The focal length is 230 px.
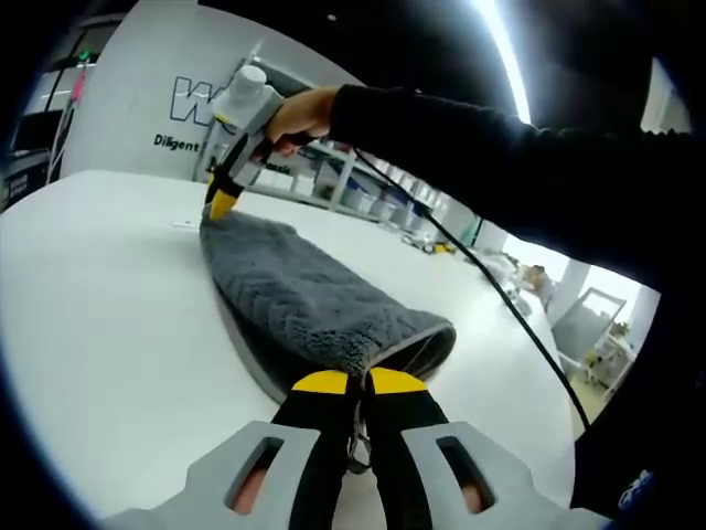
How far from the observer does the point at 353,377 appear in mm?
98

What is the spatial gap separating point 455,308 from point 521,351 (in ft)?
0.535

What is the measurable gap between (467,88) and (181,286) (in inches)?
135.14

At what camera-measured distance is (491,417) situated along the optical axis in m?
0.152

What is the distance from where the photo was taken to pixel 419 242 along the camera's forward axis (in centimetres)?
113.6

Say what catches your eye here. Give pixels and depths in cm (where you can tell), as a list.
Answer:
- white table [99,320]
- dark sleeve [485,155]: 18.7 cm

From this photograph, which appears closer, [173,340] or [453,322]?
[173,340]

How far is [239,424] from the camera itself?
9.2 cm

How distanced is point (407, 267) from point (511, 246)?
5.272m

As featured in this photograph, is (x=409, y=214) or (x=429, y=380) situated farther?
(x=409, y=214)

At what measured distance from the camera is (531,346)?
36.7 centimetres

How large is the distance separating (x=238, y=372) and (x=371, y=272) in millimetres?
357

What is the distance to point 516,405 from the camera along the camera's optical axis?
0.571 ft

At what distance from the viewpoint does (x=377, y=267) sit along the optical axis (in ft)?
1.686

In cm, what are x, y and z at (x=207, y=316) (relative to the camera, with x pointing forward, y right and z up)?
(16.2, -12.3, -4.2)

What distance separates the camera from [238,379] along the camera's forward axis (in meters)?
0.122

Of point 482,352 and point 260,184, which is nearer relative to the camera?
point 482,352

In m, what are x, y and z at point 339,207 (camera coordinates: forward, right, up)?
(2.726, -0.216, 0.692)
